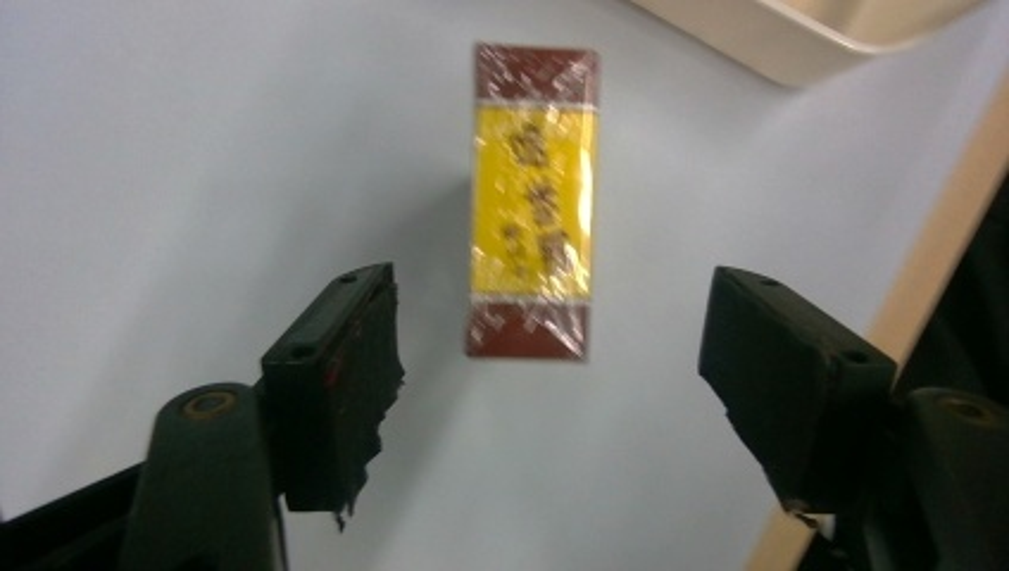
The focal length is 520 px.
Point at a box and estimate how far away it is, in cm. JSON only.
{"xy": [531, 201], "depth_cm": 9.6}
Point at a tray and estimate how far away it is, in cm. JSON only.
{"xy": [810, 41], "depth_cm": 17.2}
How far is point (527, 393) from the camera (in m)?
0.218
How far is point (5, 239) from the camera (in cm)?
21.4
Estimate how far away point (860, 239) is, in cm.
22.1
